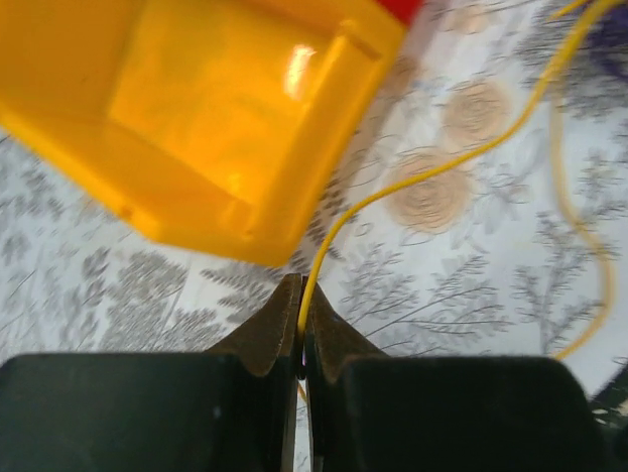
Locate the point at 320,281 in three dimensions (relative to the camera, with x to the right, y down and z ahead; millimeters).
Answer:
(3, 25, 217)

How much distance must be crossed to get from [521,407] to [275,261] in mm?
163

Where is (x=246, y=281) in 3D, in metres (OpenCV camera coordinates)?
(-0.040, 0.027, 0.233)

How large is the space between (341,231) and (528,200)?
3.52 inches

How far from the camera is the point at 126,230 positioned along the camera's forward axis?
0.26 m

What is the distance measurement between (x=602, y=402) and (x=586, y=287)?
0.187 ft

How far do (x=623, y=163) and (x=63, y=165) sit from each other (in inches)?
9.40

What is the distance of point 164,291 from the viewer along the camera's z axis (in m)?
0.26

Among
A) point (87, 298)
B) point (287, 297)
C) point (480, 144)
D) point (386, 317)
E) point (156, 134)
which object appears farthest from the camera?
point (87, 298)

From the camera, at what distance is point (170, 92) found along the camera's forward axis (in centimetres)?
23.6

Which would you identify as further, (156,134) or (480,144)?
(156,134)

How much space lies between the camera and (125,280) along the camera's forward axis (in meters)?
0.27

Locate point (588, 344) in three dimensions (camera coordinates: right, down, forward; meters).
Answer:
(0.122, 0.048, 0.177)

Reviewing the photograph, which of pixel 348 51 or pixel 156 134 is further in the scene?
pixel 156 134

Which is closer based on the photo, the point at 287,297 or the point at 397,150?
the point at 287,297

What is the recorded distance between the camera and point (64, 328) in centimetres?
29.2

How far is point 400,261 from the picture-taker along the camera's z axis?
0.20 metres

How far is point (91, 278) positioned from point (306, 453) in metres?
0.26

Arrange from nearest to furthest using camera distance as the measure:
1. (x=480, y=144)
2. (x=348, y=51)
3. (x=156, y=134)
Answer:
(x=348, y=51) → (x=480, y=144) → (x=156, y=134)

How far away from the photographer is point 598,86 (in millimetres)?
167

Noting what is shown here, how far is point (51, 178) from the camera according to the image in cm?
28.1

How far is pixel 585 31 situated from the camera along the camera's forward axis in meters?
0.17

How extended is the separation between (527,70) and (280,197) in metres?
0.12
